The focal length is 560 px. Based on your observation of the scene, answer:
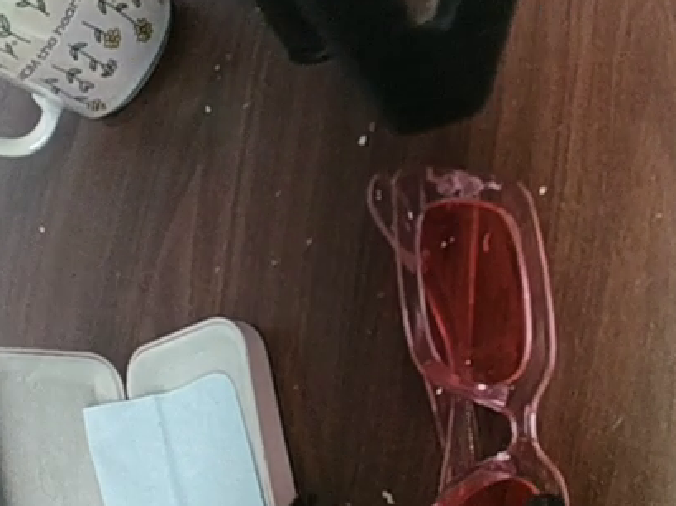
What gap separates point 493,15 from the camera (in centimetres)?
7.0

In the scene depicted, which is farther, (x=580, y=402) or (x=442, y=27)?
(x=580, y=402)

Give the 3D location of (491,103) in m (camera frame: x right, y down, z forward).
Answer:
(0.050, -0.049, 0.172)

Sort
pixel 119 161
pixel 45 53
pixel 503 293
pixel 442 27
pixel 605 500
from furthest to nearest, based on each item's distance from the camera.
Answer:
1. pixel 119 161
2. pixel 45 53
3. pixel 503 293
4. pixel 605 500
5. pixel 442 27

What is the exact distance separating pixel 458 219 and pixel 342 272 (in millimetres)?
44

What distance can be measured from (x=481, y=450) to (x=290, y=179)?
12.0 centimetres

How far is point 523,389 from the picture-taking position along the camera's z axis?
5.88 inches

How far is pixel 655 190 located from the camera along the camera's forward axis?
13.9cm

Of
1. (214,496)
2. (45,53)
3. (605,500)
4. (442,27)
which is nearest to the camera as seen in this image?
(442,27)

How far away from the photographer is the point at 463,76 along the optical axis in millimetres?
75

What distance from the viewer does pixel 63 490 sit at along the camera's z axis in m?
0.186

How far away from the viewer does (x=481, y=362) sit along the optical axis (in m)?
0.157

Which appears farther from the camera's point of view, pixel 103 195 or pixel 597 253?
pixel 103 195

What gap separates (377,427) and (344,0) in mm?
138

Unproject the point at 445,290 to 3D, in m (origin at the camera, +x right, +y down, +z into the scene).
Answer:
(0.033, 0.011, 0.168)

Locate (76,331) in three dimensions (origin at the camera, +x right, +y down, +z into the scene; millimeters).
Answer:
(-139, 41, 273)

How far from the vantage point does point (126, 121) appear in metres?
0.286

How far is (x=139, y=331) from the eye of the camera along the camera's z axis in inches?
9.58

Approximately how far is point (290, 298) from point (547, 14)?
13.5 cm

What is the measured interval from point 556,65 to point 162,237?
0.589ft

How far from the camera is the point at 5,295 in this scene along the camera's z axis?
0.333 metres

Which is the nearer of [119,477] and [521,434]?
[521,434]

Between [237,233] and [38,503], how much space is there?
0.131 m
